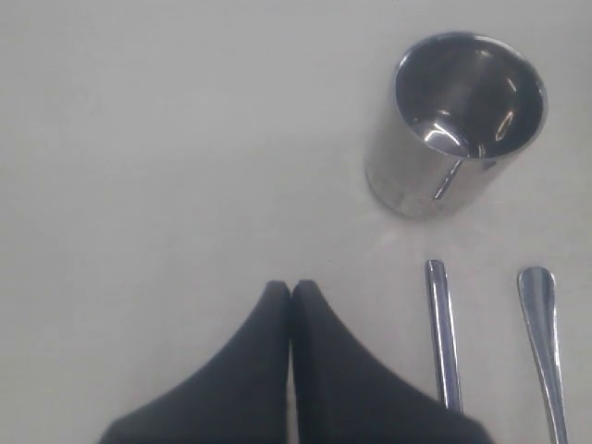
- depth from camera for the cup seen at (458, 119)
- Roughly 27.3 centimeters from the viewpoint.
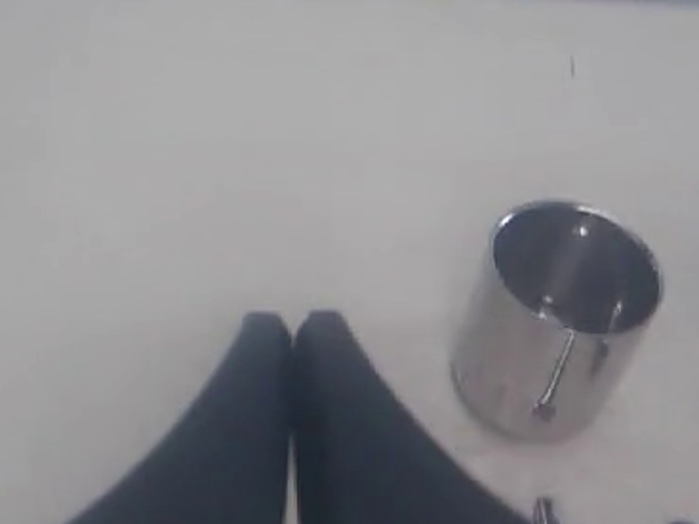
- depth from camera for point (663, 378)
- Roughly 44.7 centimeters from the viewpoint.
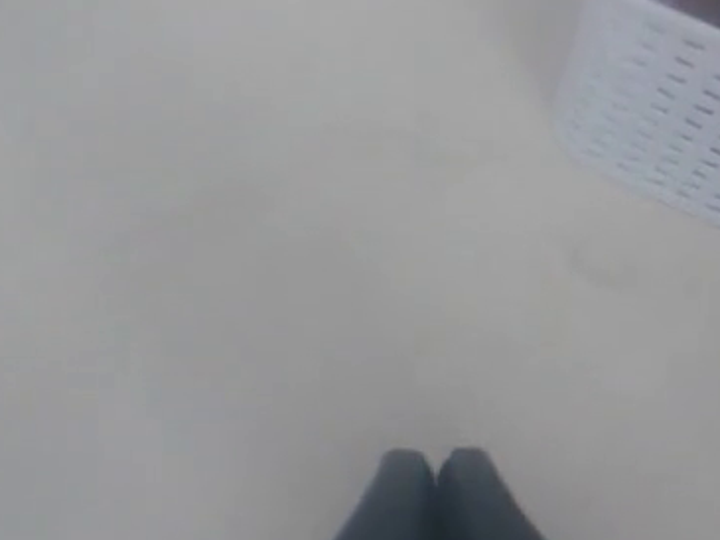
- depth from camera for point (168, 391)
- Roughly 26.5 centimeters from the viewpoint.
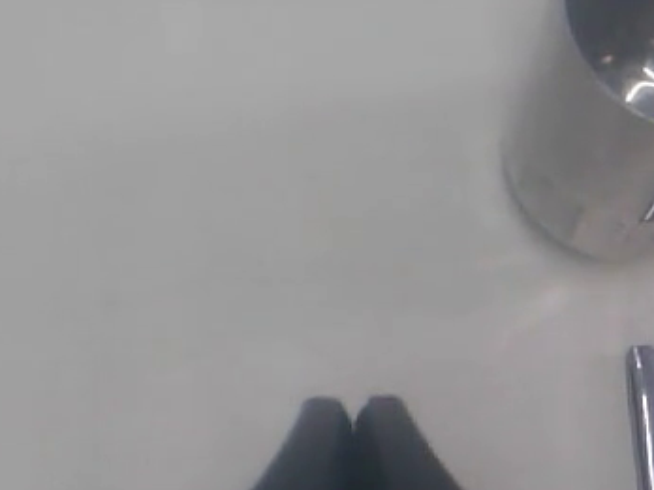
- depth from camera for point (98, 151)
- Roughly 29.0 centimeters from the viewpoint.
